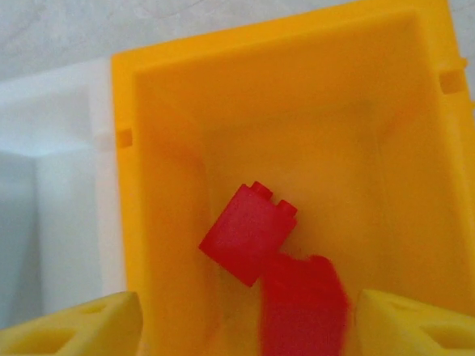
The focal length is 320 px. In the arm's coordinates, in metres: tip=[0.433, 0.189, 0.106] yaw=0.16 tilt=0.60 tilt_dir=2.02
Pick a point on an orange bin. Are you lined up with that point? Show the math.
Orange bin: at (150, 155)
Going straight down, the gripper lands at: (264, 284)
Error right in the picture ≈ -0.040 m
Error up in the picture ≈ 0.051 m
Picture right, in the arm's axes = (cos(yaw), sin(yaw)) = (cos(0.16), sin(0.16)) = (0.987, 0.159)
Picture up, in the arm's axes = (-sin(yaw), cos(yaw)) = (-0.159, 0.987)
Move = error right · picture right + error up · picture up = -0.040 · (0.987, 0.159) + 0.051 · (-0.159, 0.987) = (-0.048, 0.044) m
Target = tip + move = (0.433, 0.189) + (-0.048, 0.044) = (0.385, 0.233) m
Distance to move = √((-0.048)² + 0.044²) = 0.065 m
Lined up (within 0.02 m)? 0.065 ≥ 0.02, so no
